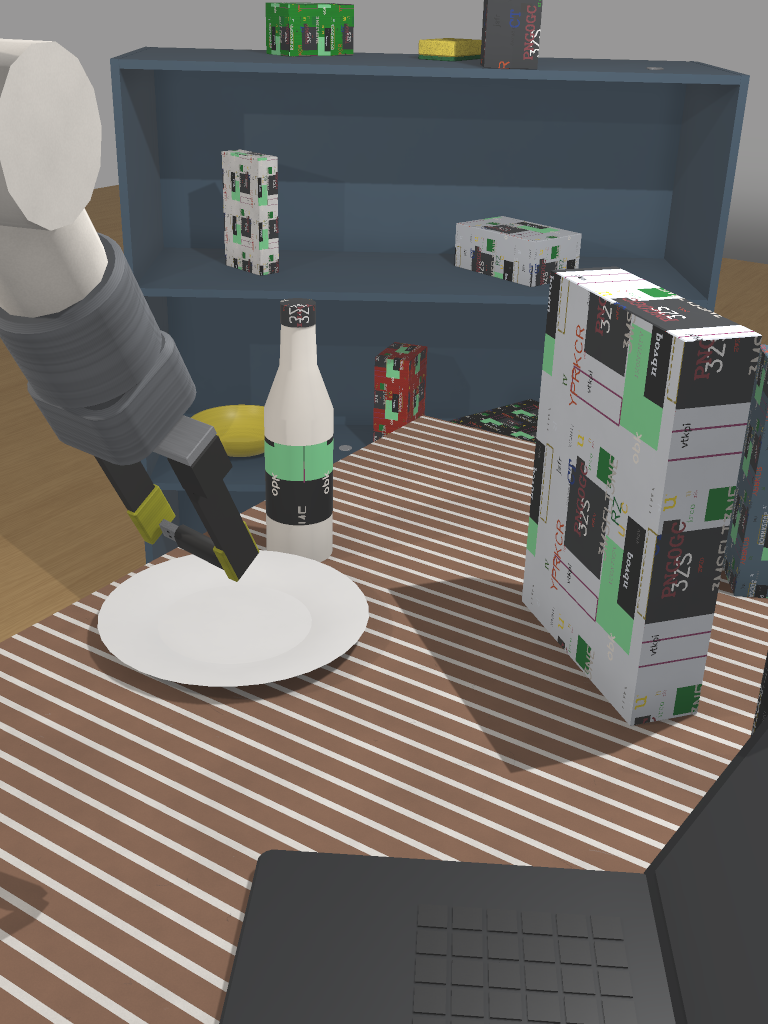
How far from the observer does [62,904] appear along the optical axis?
0.644 meters

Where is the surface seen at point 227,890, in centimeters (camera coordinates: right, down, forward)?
(-9.0, 21.8, 65.7)

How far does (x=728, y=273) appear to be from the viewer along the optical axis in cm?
472.4

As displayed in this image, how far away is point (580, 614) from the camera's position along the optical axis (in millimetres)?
866

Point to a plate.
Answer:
(233, 620)

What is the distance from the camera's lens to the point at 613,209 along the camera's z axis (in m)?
1.947

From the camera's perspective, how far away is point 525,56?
1.591 metres

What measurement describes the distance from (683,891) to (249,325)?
1561mm

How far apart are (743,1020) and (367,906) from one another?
0.681 ft

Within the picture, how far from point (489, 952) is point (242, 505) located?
162.3 centimetres

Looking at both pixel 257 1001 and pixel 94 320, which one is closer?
pixel 94 320

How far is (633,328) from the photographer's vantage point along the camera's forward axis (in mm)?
745

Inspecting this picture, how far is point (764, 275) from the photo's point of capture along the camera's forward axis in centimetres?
470.8

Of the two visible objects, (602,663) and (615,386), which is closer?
(615,386)

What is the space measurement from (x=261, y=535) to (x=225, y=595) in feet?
0.405

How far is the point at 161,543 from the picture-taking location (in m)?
1.987

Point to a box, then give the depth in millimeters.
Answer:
(635, 483), 765 millimeters

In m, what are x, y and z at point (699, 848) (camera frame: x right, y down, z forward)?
(0.171, 0.182, 0.617)
